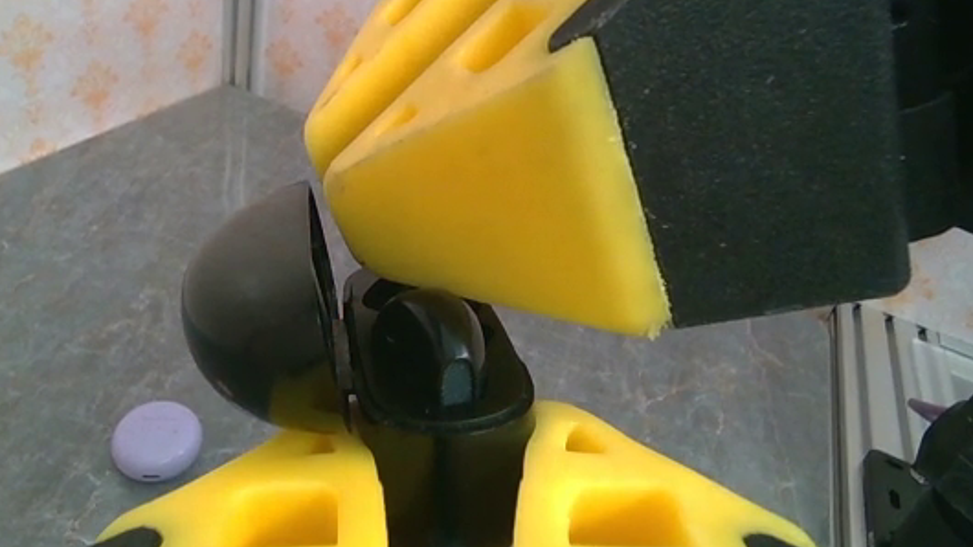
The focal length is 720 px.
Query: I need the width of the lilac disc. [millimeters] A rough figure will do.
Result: 48 millimeters
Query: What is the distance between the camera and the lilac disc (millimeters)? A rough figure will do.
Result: 406 millimeters
